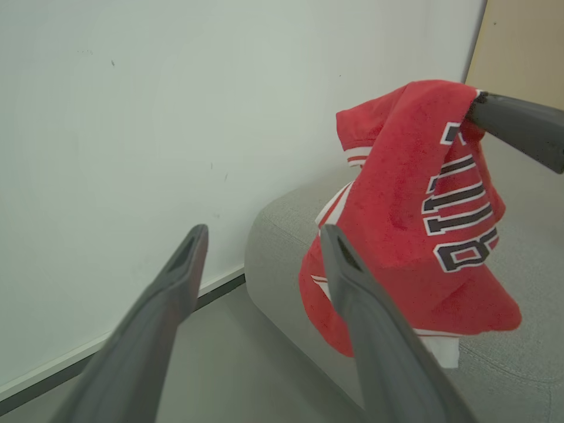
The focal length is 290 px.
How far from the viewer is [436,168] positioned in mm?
196

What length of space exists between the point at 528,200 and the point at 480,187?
56.1 cm

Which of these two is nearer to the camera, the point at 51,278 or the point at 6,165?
the point at 6,165

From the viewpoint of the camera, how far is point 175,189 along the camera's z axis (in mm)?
589

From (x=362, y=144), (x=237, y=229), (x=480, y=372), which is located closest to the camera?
(x=362, y=144)

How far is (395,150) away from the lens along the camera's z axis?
0.660 ft

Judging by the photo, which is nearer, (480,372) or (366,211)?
(366,211)

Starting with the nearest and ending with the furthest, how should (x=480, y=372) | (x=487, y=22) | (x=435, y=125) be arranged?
(x=435, y=125), (x=480, y=372), (x=487, y=22)

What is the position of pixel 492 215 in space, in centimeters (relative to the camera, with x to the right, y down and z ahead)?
(14.8, 0.3, 20.3)

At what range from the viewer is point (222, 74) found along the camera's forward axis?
568mm

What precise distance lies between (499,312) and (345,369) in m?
0.277

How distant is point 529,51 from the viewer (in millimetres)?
1016

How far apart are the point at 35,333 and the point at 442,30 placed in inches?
60.67

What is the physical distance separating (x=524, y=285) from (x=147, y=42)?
68.8 cm

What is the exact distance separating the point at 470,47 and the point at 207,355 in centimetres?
166.4

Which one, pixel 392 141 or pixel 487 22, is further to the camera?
pixel 487 22

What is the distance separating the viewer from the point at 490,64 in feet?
3.678

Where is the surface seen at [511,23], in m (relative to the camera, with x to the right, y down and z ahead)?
(0.826, -0.677, 1.036)

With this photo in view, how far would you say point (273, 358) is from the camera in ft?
2.103

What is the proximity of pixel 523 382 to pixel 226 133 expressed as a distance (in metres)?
0.627

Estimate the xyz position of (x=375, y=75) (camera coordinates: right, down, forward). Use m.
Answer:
(0.299, -0.433, 0.926)

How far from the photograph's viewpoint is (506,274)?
0.422 meters

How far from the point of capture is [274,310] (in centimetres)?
53.4
